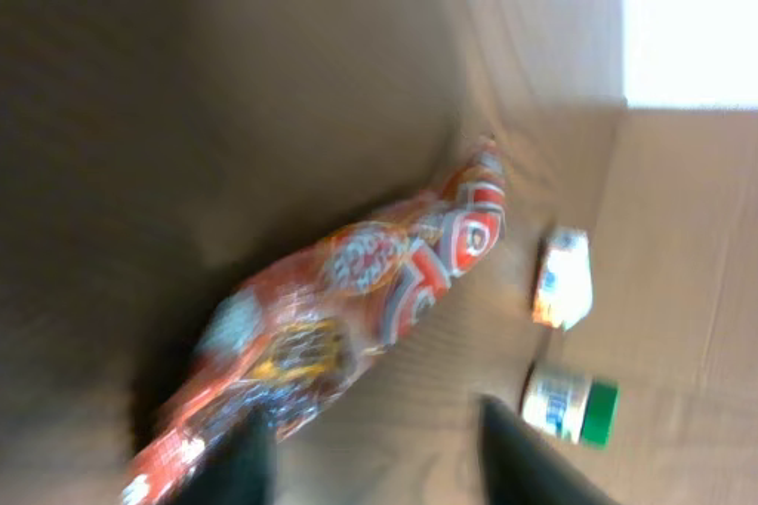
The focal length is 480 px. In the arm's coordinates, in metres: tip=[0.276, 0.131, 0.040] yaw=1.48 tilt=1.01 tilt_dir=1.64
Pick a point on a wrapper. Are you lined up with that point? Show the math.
Wrapper: pixel (329, 317)
Going straight down, the gripper lands at: (251, 393)
Error right in the picture ≈ 0.025 m
Error up in the picture ≈ 0.010 m
Picture right, in the arm's axes = (cos(yaw), sin(yaw)) = (cos(1.48), sin(1.48)) = (0.091, 0.996)
Picture up, in the arm's axes = (-sin(yaw), cos(yaw)) = (-0.996, 0.091)
Move = error right · picture right + error up · picture up = 0.025 · (0.091, 0.996) + 0.010 · (-0.996, 0.091) = (-0.008, 0.026) m
Goal = tip + move = (0.276, 0.131) + (-0.008, 0.026) = (0.268, 0.157) m
Distance to move = √((-0.008)² + 0.026²) = 0.027 m
Lined up (within 0.02 m)? 0.027 ≥ 0.02, so no
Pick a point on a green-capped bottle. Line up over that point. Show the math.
Green-capped bottle: pixel (567, 403)
Going straight down, the gripper lands at: (251, 393)
Error right in the picture ≈ 0.388 m
Error up in the picture ≈ -0.207 m
Picture right, in the arm's axes = (cos(yaw), sin(yaw)) = (cos(1.48), sin(1.48)) = (0.091, 0.996)
Picture up, in the arm's axes = (-sin(yaw), cos(yaw)) = (-0.996, 0.091)
Move = error right · picture right + error up · picture up = 0.388 · (0.091, 0.996) + (-0.207) · (-0.996, 0.091) = (0.241, 0.368) m
Goal = tip + move = (0.276, 0.131) + (0.241, 0.368) = (0.517, 0.499) m
Distance to move = √(0.241² + 0.368²) = 0.440 m
Lined up before the move (within 0.02 m)? 0.440 ≥ 0.02, so no
